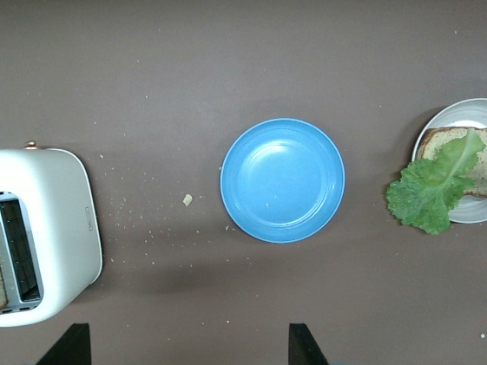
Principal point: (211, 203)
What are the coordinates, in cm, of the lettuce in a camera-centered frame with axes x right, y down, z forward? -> 33.3, -2.2, 51.0
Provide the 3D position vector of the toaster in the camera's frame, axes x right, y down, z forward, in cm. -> -21.4, -1.4, 39.8
